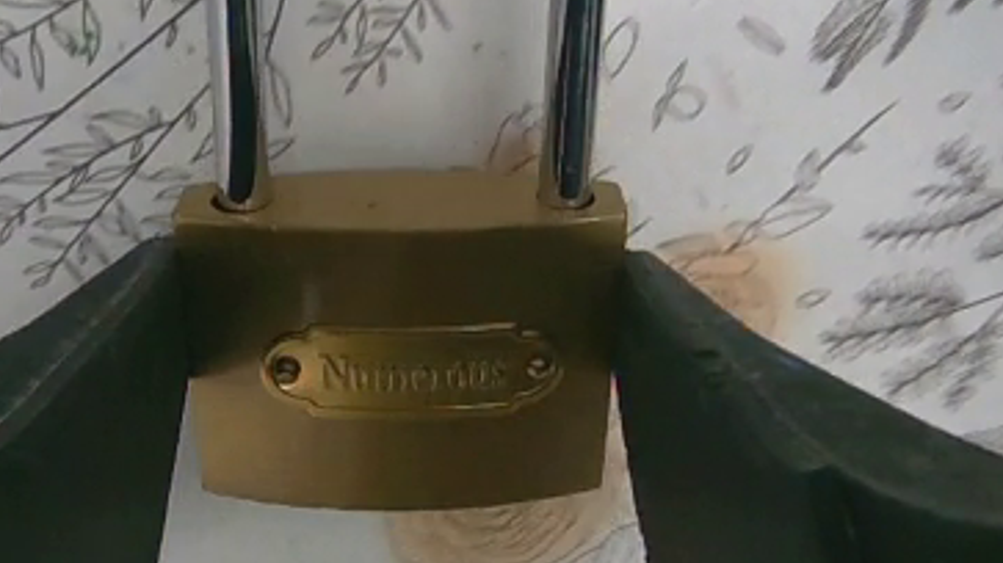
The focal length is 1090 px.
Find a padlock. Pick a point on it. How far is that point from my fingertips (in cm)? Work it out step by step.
Where the fingertips would meet: pixel (402, 273), depth ≈ 14.9 cm
Padlock: pixel (399, 327), depth ≈ 13.6 cm
Ahead = object depth − fingertip depth = 13.6 − 14.9 = -1.3 cm
Right of the fingertips ≈ 0.0 cm
Down from the fingertips ≈ 0.5 cm
Total distance = √(ahead² + right² + down²) = √((-1.3)² + 0.0² + 0.5²) = 1.4 cm
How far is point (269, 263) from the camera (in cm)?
13.3
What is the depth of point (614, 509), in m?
0.181
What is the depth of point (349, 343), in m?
0.137
